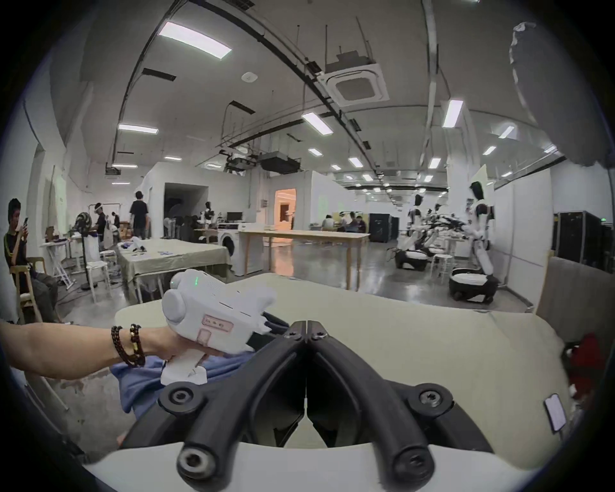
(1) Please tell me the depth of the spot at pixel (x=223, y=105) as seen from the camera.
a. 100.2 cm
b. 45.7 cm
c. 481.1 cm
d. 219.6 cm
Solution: c.
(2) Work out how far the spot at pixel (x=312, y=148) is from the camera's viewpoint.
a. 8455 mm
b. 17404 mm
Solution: a.
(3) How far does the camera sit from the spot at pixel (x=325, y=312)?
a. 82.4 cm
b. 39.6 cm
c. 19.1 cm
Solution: a.
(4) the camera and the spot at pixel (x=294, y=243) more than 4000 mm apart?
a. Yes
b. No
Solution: a.
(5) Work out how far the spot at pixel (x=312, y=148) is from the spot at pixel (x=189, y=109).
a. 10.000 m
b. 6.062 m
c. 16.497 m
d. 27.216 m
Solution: b.
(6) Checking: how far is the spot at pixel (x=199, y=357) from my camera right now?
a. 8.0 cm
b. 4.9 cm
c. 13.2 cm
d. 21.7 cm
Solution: d.
